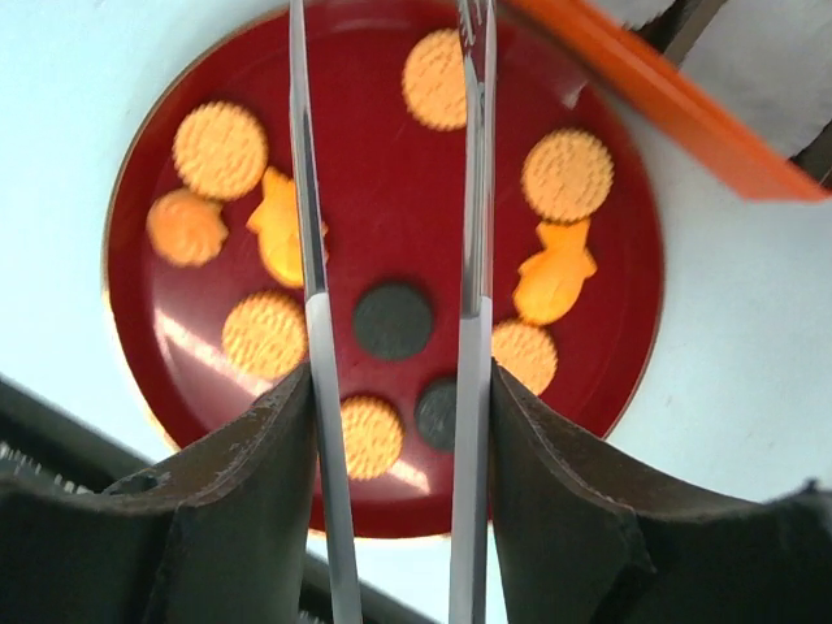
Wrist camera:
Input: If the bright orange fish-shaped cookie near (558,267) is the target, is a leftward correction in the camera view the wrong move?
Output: Yes
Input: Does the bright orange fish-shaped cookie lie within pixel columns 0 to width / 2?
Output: No
